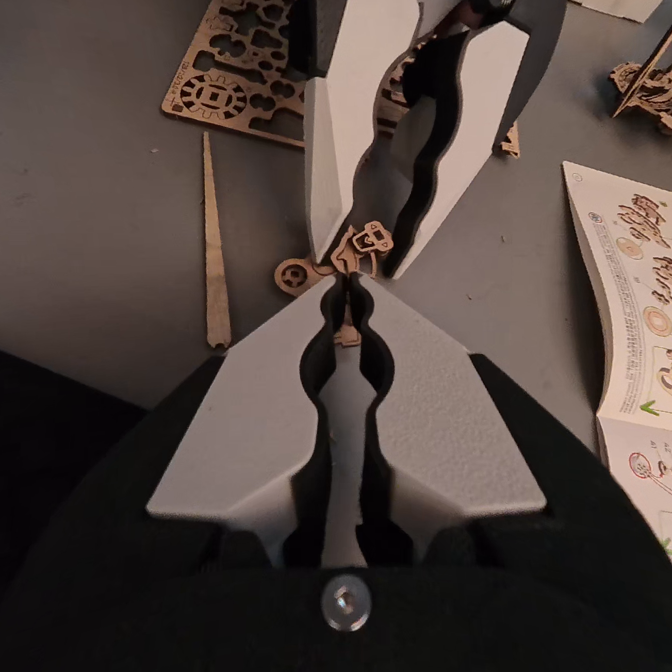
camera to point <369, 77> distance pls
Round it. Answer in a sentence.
By my estimate, point <369, 77> is 5 inches from the camera.

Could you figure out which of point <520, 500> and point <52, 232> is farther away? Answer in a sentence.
Looking at point <520, 500> and point <52, 232>, the one further back is point <52, 232>.

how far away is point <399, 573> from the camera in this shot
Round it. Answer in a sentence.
Along the camera's viewing axis, point <399, 573> is 2 inches out.

